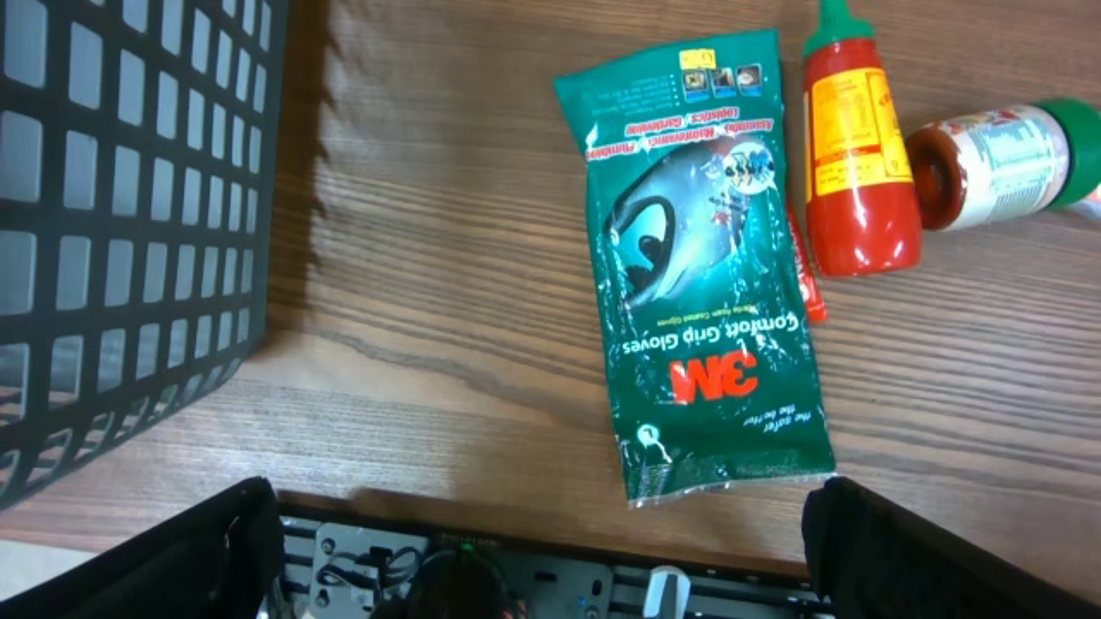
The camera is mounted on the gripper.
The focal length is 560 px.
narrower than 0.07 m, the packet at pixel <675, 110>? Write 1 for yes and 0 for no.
0

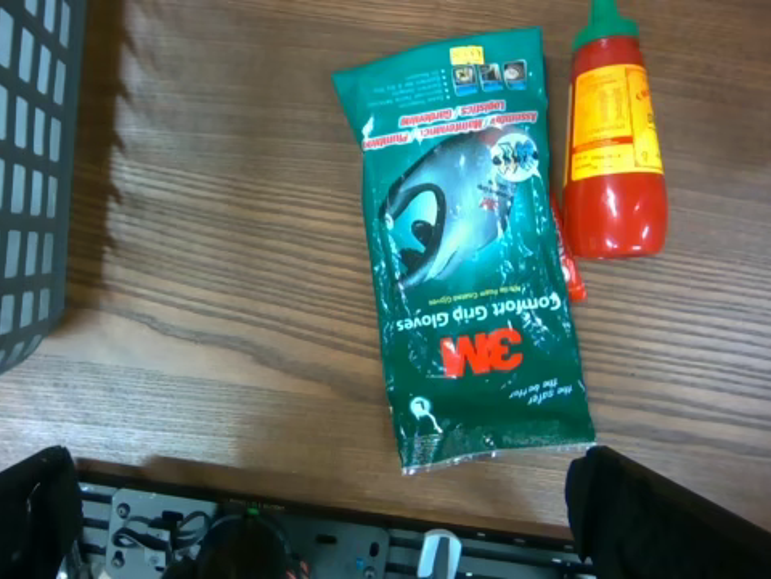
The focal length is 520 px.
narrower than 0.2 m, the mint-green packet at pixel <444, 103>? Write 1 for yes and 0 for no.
1

